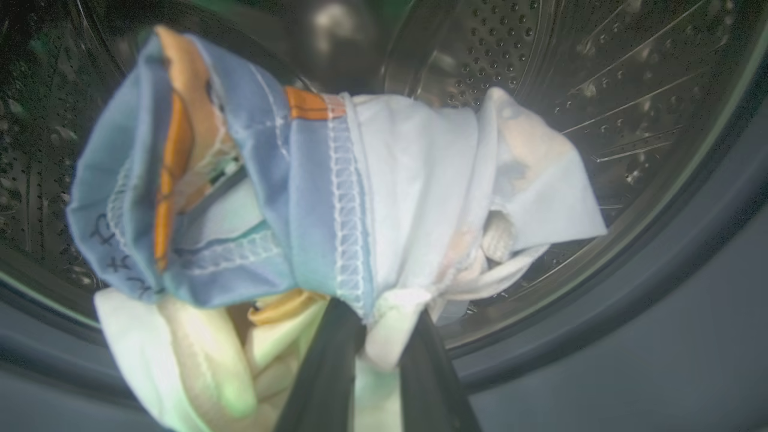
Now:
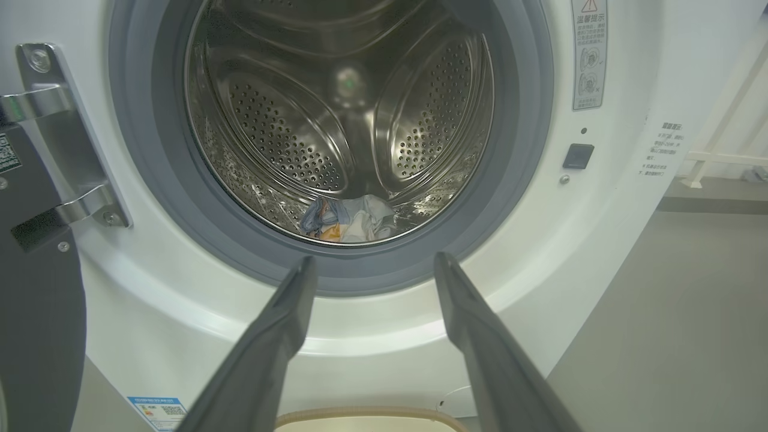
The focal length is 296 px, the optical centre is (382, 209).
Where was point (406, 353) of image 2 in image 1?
out of view
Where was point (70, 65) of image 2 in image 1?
out of view
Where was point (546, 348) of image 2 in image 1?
out of view
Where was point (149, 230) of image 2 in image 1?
out of view
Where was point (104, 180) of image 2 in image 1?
out of view
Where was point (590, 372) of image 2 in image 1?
out of view
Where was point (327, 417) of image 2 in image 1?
out of view
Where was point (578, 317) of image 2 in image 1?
out of view
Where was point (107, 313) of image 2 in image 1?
out of view
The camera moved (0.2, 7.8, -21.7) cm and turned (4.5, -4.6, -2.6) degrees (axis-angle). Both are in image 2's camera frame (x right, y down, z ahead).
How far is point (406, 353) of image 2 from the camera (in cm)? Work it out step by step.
Same point in image 1: out of view, so can't triangulate
Depth by eye ≈ 34.9 cm
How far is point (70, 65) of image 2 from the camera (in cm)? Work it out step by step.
Same point in image 1: out of view, so can't triangulate
Depth by eye ≈ 17.9 cm
